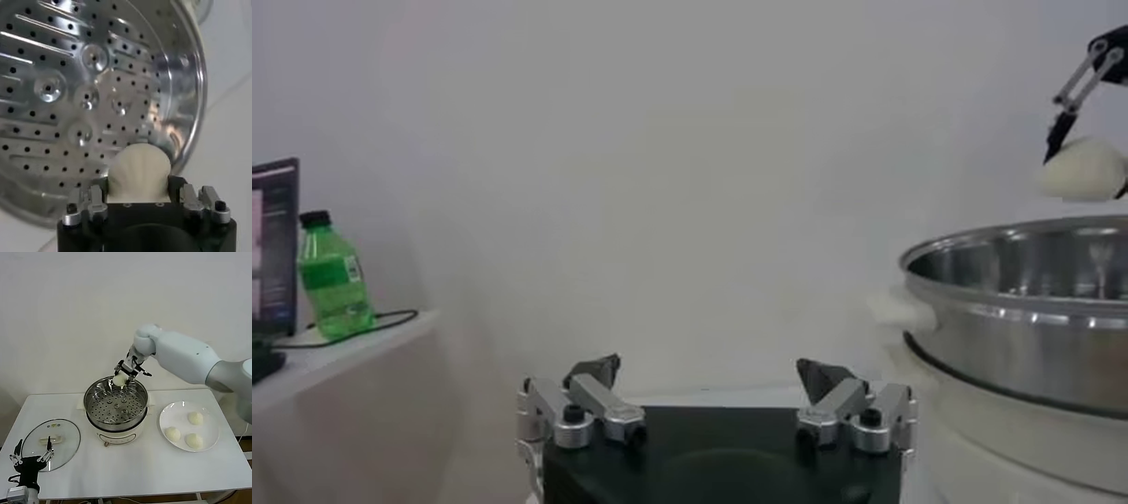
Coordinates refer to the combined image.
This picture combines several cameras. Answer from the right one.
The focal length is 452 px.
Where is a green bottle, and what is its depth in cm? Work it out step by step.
Pixel: (331, 276)
Edges: (313, 211), (347, 334)
Size in the image = √((347 - 313)² + (334 - 211)²) = 128 px
Real size ≈ 17.0 cm
Depth = focal length · real size / size in the image = 452 · 17.0 / 128 = 60.0 cm
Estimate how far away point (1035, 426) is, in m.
0.296
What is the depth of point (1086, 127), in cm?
54.9
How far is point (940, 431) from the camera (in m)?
0.382
